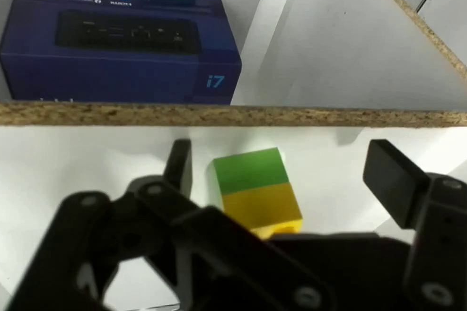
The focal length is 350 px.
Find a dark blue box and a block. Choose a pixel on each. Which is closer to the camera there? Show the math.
Dark blue box: at (122, 65), depth ≈ 25.7 cm
Block: at (256, 184), depth ≈ 15.9 cm
Compare the depths: 15.9 < 25.7
Answer: block
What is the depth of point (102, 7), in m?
0.284
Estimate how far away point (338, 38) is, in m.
0.319
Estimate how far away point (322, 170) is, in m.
0.188
